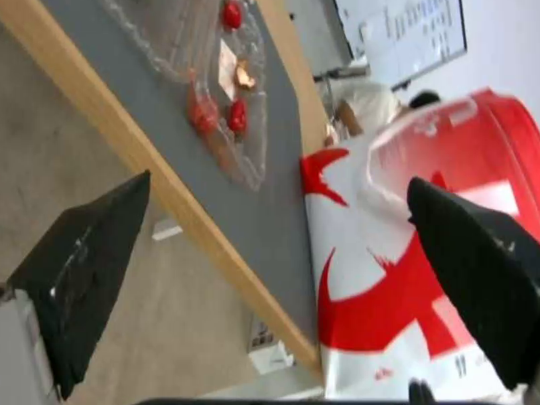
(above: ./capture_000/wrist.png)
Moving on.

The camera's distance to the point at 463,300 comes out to 9.9 cm.
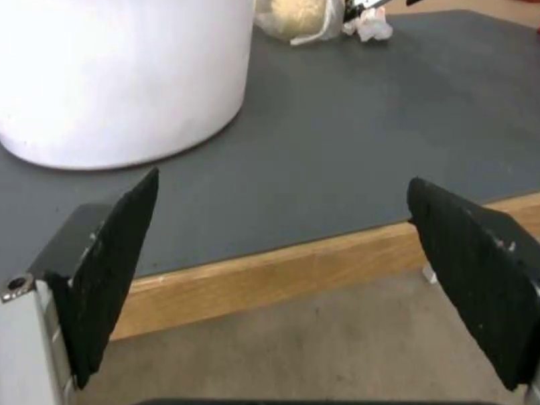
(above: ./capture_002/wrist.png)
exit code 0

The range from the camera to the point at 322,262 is 16.3 cm.
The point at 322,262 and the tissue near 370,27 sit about 32.5 cm from each other.
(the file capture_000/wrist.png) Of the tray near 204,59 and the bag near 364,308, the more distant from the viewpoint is the bag.
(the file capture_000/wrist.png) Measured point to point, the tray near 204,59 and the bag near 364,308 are 27.7 cm apart.
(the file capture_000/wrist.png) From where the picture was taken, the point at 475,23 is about 278.2 cm away.
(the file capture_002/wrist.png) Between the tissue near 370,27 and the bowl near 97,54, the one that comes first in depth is the bowl.
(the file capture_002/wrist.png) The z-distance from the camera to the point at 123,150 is 18.5 cm.
